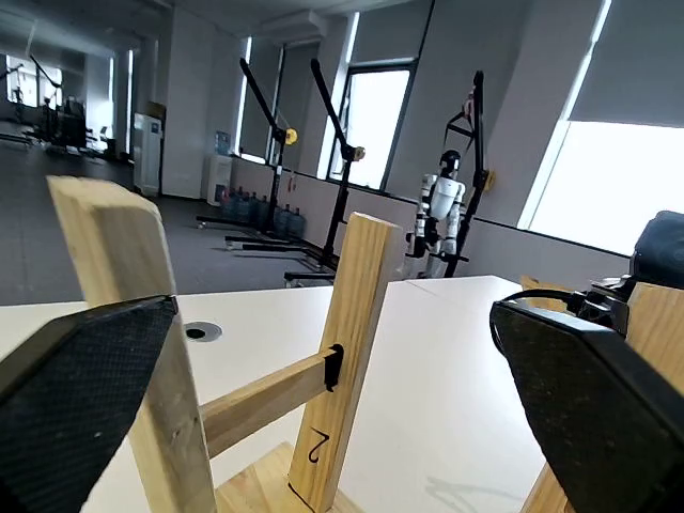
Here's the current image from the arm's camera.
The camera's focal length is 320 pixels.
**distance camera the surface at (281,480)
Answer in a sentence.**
The depth of the surface at (281,480) is 26.8 cm.

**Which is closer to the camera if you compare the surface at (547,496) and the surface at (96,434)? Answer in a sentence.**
Comparing the surface at (547,496) and the surface at (96,434), the smaller distance from the camera belongs to the surface at (96,434).

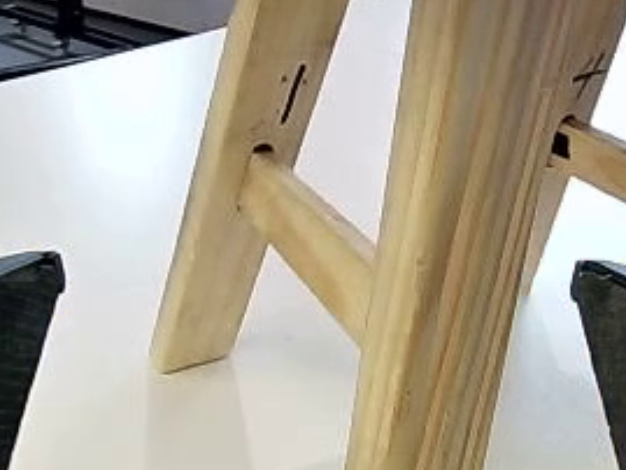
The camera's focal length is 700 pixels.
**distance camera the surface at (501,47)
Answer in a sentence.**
The depth of the surface at (501,47) is 13.3 cm.

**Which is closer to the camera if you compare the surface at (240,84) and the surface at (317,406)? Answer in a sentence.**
Comparing the surface at (240,84) and the surface at (317,406), the smaller distance from the camera belongs to the surface at (240,84).

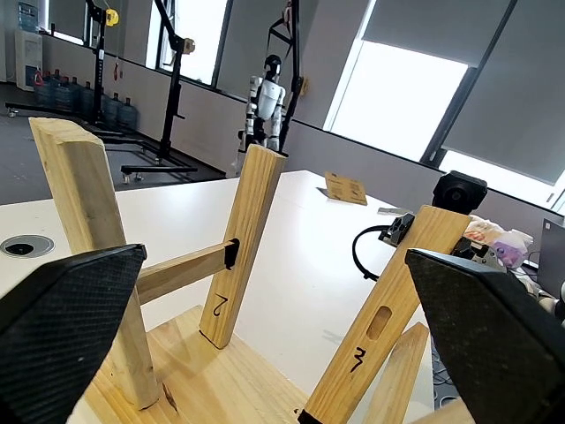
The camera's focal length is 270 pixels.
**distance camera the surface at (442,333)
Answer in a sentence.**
The depth of the surface at (442,333) is 7.6 cm.

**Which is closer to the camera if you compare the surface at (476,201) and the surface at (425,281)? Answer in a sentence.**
Comparing the surface at (476,201) and the surface at (425,281), the smaller distance from the camera belongs to the surface at (425,281).

